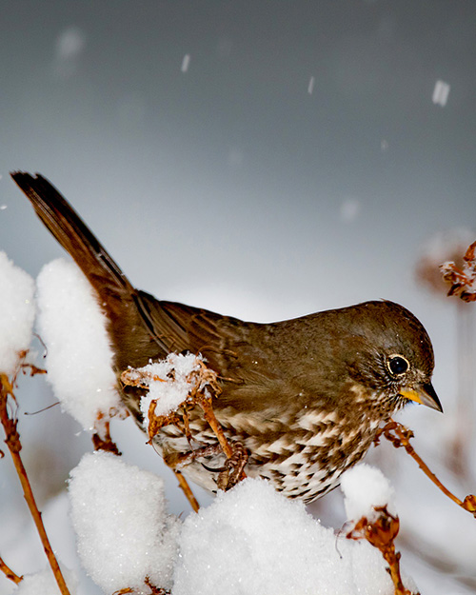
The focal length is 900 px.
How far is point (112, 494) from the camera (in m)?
0.249
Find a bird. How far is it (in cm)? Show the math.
Pixel: (259, 369)
Endpoints: (11, 175), (438, 407)
Size in pixels = sqrt((438 - 11)^2 + (407 - 175)^2) = 486 px
Real size: about 16.0 cm
Depth = focal length * real size / size in pixels = 900 * 16.0 / 486 = 29.6 cm
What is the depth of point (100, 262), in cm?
30.8
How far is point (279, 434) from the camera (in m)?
0.279
